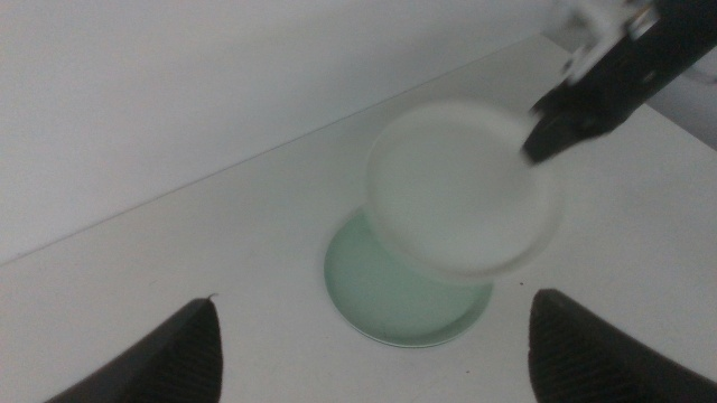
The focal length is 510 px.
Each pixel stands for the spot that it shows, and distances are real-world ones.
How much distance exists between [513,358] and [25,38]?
0.55 metres

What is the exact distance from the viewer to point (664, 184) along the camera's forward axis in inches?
25.23

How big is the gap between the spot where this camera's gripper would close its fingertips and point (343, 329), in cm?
43.3

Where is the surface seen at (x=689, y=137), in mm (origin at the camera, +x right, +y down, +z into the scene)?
(438, -90, 684)

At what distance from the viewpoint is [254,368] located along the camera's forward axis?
1.693ft

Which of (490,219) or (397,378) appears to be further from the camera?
(397,378)

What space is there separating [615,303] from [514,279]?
10.6 cm

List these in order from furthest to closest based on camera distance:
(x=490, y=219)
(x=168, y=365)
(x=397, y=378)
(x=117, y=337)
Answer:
1. (x=117, y=337)
2. (x=397, y=378)
3. (x=490, y=219)
4. (x=168, y=365)

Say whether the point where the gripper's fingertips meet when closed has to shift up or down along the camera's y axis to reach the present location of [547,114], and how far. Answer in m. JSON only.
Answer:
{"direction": "up", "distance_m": 0.098}

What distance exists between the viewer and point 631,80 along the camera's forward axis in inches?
14.18

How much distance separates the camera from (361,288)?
566 millimetres

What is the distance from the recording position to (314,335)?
0.54 m

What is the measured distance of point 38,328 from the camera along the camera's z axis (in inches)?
21.63

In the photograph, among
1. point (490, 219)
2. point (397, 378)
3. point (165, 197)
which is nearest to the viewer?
point (490, 219)

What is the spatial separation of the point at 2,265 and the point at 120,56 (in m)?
0.30

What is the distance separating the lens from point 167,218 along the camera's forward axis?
636 millimetres

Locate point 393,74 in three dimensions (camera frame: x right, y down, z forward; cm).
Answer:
(4.3, -18.9, 73.8)

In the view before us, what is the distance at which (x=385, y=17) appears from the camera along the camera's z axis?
2.160 ft

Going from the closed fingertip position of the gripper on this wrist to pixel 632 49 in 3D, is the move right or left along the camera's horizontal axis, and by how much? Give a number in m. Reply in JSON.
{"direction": "right", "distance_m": 0.181}

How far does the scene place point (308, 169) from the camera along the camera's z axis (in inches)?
26.75

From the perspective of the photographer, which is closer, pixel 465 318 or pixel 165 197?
pixel 465 318

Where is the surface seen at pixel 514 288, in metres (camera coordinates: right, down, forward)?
(0.167, 0.093, 0.561)

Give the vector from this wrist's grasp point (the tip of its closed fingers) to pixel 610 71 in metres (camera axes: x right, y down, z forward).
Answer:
(0.174, -0.125, 0.249)

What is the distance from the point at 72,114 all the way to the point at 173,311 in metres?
0.23

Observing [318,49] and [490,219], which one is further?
[318,49]

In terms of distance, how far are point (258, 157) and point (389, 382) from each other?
13.90 inches

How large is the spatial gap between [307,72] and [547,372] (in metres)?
0.59
